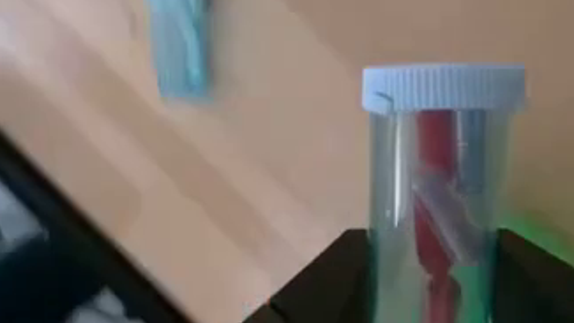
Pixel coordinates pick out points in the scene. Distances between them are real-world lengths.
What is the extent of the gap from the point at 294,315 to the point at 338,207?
20.3 centimetres

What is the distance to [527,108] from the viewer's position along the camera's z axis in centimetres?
21.3

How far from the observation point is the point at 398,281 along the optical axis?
3.69 inches

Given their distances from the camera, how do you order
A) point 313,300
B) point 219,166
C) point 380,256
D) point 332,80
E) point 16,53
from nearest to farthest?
point 313,300, point 380,256, point 332,80, point 219,166, point 16,53

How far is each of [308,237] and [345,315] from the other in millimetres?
216

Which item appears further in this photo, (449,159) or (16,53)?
(16,53)

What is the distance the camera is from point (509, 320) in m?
0.088

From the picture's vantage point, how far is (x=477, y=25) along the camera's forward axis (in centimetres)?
21.1

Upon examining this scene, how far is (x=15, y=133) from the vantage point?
359 mm

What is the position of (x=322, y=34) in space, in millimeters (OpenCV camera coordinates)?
(16, -54, 244)

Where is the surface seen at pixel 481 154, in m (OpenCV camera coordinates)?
(0.031, -0.001, 0.088)

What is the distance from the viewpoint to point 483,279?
0.093 m

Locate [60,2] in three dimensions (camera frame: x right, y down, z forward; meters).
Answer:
(-0.110, -0.079, 0.306)

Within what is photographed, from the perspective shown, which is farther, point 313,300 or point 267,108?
point 267,108

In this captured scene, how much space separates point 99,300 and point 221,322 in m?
0.077

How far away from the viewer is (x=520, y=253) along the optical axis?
0.087 meters

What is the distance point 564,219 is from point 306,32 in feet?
0.439

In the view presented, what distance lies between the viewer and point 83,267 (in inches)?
14.20

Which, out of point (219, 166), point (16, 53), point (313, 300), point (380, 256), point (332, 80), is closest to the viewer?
point (313, 300)

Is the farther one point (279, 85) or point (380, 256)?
point (279, 85)

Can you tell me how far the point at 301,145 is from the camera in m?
0.270

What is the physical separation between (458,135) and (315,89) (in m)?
0.171

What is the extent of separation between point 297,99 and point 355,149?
3.4cm
